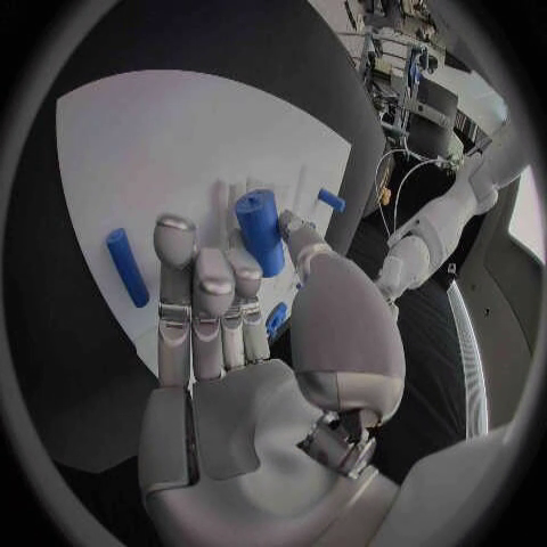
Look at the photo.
[request] Estimate the distance from the camera to the spot at [288, 123]. (Unit: cm)
[reply] approx. 12.9 cm
[request] Report the depth value at the spot at [353, 215]. (Unit: cm)
[reply] approx. 48.9 cm
[request] The spot at [146, 184] — depth in cm?
[reply] approx. 7.7 cm
[request] Out of the spot at [160, 156] and the spot at [375, 150], which is closer in?
[reply] the spot at [160, 156]
[request] Find the distance between the spot at [277, 113] and the spot at [160, 156]. (Unit: cm)
[reply] approx. 10.8 cm
